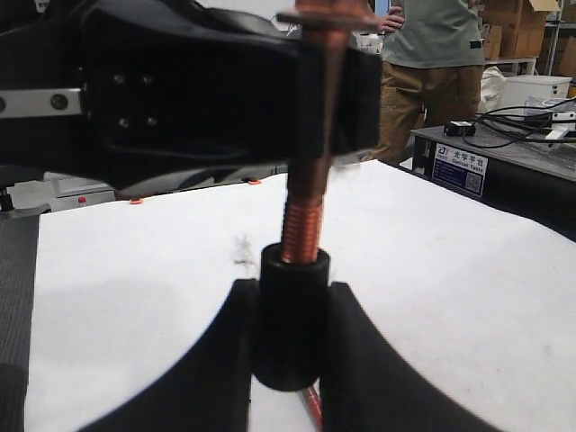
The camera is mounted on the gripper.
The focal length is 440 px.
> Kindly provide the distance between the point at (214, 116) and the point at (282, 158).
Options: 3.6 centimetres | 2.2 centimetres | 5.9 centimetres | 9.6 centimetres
2.2 centimetres
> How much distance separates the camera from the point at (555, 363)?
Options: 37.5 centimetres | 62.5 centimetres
37.5 centimetres
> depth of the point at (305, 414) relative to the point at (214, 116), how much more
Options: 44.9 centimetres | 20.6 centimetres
20.6 centimetres
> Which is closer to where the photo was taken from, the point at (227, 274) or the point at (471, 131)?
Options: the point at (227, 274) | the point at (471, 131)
the point at (227, 274)
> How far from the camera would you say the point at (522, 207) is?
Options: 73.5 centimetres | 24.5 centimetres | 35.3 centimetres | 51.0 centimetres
73.5 centimetres
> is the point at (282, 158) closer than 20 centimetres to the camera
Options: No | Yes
Yes
